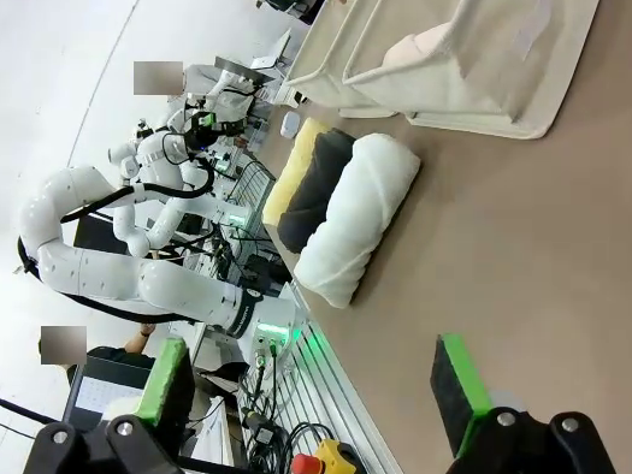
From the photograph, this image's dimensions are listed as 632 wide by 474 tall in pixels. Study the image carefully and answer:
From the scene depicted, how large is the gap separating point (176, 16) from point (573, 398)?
4757 millimetres

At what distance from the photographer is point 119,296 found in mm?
954

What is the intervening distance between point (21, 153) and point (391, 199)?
192.81 inches

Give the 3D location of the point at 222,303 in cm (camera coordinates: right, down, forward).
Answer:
(-22.5, 16.0, 102.2)

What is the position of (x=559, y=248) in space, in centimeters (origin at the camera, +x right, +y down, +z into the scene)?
(18.4, 0.9, 29.5)

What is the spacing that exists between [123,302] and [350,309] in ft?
2.209

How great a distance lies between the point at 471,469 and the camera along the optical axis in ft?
0.261

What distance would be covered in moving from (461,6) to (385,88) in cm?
16.6

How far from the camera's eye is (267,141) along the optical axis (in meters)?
2.717

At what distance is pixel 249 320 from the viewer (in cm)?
104.8

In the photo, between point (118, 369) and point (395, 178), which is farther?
point (118, 369)

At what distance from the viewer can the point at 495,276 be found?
34.9 centimetres

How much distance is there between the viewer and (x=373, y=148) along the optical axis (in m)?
0.502

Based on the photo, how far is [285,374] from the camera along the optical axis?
1.004 meters

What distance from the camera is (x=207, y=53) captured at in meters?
4.250

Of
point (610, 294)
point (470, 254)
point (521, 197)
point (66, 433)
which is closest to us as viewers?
point (66, 433)

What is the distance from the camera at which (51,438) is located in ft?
0.274

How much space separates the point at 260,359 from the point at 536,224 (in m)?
0.846

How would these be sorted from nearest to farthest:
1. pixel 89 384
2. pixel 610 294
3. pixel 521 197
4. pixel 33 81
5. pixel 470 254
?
pixel 610 294 → pixel 521 197 → pixel 470 254 → pixel 89 384 → pixel 33 81

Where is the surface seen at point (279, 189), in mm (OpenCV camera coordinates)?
(-72, -94, 859)

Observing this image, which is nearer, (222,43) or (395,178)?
(395,178)

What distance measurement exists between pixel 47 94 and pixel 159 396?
4.941 metres

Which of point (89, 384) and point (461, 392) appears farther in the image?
point (89, 384)
